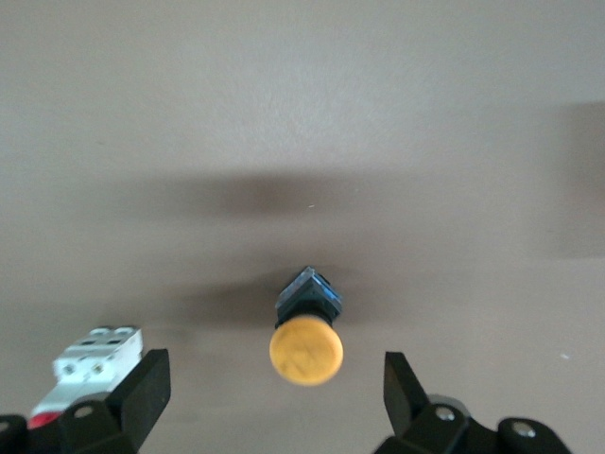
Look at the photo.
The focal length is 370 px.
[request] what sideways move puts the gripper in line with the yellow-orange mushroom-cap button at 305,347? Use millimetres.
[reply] right 12 mm
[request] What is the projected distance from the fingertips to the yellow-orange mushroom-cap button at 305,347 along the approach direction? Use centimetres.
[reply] 2.6 cm
